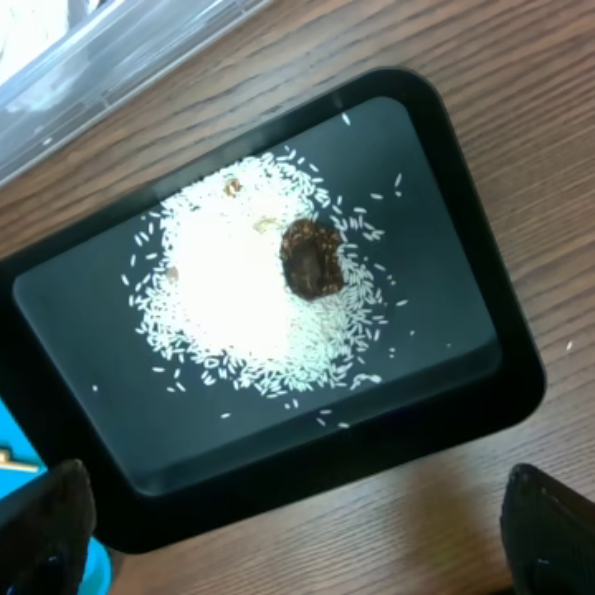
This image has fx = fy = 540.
Q1. Do we move right or left to line up with the black tray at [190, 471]?
[a] right
[b] left
A1. [b] left

Q2. How deep is the black tray relative to the fingertips, in the gripper's pointing direction?
[a] 2.5 inches
[b] 13.5 inches
[c] 7.7 inches
[d] 4.4 inches
A2. [c] 7.7 inches

